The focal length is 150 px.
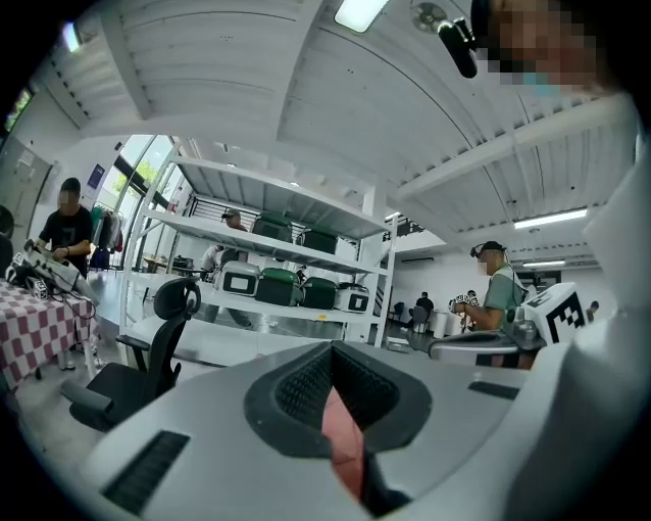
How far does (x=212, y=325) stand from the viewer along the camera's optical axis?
3.759ft

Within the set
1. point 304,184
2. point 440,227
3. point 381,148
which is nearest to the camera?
point 381,148

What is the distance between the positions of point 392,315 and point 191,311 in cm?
545.2

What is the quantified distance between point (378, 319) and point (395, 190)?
1809 mm

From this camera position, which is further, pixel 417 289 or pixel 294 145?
pixel 417 289

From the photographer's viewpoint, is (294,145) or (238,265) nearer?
(238,265)

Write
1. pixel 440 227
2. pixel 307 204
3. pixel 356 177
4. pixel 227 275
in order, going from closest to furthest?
pixel 227 275 → pixel 307 204 → pixel 356 177 → pixel 440 227

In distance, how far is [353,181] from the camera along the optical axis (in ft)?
6.009

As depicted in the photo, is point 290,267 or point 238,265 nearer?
point 238,265

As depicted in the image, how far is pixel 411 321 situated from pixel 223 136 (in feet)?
17.749

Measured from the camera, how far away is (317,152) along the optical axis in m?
1.621

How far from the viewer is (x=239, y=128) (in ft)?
4.221

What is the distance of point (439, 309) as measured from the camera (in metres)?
3.507

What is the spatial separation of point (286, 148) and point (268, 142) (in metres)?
0.210

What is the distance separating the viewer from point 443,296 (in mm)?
3486

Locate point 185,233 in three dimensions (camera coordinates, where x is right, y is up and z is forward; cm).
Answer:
(-128.8, 25.1, 112.3)

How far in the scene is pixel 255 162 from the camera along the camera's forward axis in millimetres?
4350

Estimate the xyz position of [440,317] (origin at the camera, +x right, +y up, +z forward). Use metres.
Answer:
(2.949, -1.456, 3.284)

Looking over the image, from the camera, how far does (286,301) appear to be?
101.8cm

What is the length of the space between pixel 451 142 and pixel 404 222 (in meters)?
3.415

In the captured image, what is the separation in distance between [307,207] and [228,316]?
304.9 cm

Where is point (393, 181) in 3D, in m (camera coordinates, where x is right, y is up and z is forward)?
(0.964, 1.133, 1.956)

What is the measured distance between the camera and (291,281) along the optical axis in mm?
1042
